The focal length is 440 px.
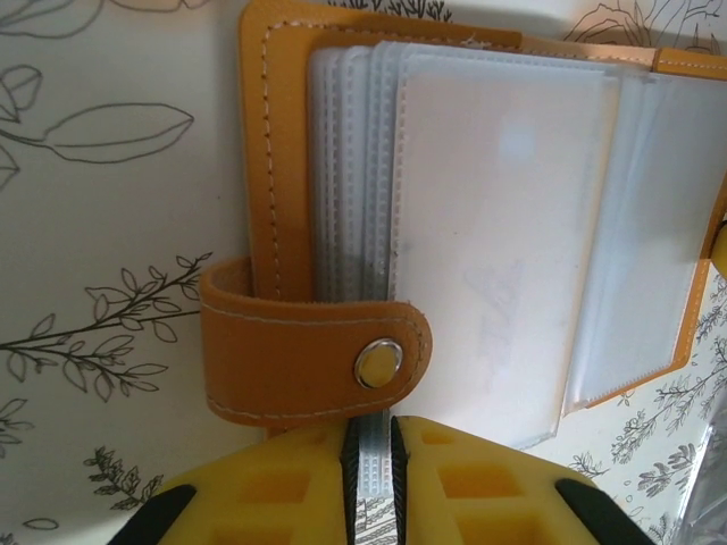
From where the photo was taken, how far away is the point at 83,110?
64 mm

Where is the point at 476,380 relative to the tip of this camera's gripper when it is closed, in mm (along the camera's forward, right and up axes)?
(9, 24, 9)

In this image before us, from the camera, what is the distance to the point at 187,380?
8.3cm

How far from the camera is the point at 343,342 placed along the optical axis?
70 millimetres

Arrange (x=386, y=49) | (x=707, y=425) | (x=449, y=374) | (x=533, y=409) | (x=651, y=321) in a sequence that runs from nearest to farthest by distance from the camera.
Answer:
(x=386, y=49) < (x=449, y=374) < (x=533, y=409) < (x=651, y=321) < (x=707, y=425)

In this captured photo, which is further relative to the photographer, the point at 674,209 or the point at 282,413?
the point at 674,209

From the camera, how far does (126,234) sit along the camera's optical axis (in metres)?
0.071

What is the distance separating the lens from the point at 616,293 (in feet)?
0.411

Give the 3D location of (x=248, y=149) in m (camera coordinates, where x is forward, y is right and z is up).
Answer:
(0.070, -0.019, 0.020)

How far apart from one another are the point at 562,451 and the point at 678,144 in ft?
0.348

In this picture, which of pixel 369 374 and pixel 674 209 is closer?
pixel 369 374

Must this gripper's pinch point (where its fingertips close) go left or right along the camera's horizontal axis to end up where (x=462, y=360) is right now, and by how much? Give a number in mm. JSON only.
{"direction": "right", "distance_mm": 19}

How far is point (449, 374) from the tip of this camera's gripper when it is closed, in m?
0.021

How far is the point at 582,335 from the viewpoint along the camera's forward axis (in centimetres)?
12.1

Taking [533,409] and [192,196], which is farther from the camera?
[533,409]

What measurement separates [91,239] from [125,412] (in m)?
0.032

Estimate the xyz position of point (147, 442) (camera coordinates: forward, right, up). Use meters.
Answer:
(0.083, -0.042, -0.032)

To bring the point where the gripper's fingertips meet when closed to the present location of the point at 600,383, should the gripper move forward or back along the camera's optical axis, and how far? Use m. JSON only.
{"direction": "forward", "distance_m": 0.043}

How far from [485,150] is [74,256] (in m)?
0.073

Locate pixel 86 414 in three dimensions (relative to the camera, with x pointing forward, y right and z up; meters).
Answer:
(0.076, -0.049, -0.025)

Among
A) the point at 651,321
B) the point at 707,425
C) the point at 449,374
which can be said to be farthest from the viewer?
the point at 707,425

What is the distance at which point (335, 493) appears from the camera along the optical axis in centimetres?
6.3

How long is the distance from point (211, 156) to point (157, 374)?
0.133 ft

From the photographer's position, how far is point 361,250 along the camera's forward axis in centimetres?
7.9

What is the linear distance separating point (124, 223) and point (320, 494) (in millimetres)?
52

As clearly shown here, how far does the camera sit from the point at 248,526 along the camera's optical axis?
58 millimetres

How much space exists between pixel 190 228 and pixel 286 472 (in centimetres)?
4.4
